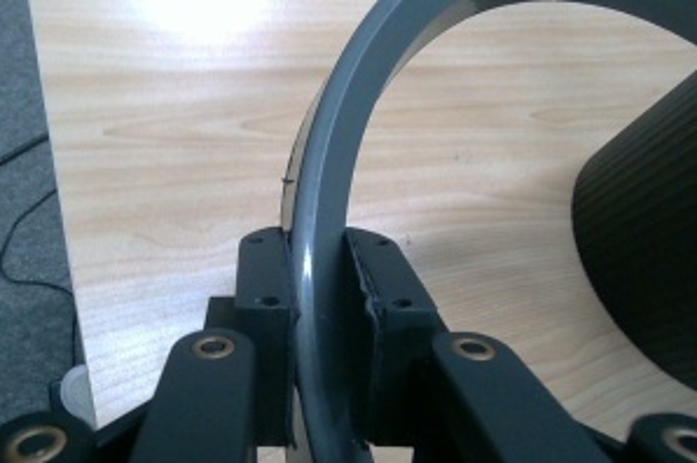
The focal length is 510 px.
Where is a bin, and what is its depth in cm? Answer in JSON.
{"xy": [684, 270], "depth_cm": 26.7}
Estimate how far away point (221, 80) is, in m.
0.301
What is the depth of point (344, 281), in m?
0.098
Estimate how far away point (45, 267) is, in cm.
85.5
